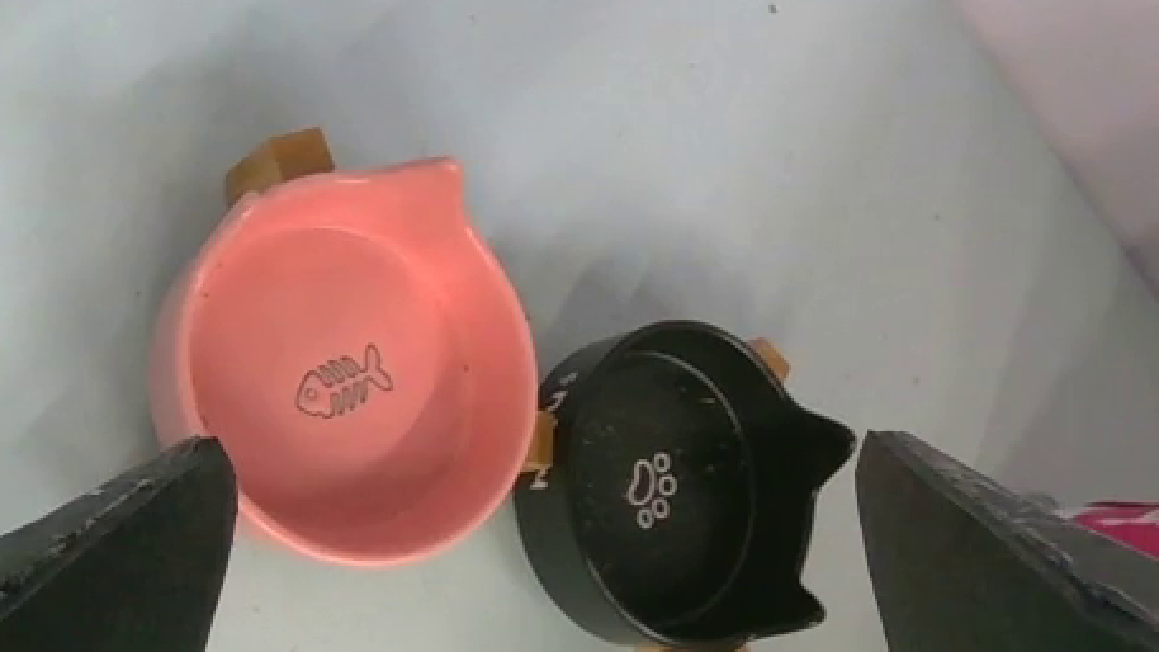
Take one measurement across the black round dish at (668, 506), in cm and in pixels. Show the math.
True size ≈ 12.8 cm
Edge pixels: (654, 643), (709, 326)
Size in pixels = √((709 − 654)² + (643 − 326)²) = 322 px
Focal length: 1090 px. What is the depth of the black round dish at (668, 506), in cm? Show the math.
Distance = focal length × true size / size in pixels = 1090 × 12.8 / 322 = 43.3 cm
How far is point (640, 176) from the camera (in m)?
0.51
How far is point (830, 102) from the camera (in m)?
0.61
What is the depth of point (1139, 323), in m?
0.77
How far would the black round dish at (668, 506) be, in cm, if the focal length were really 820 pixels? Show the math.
Distance = focal length × true size / size in pixels = 820 × 12.8 / 322 = 32.6 cm
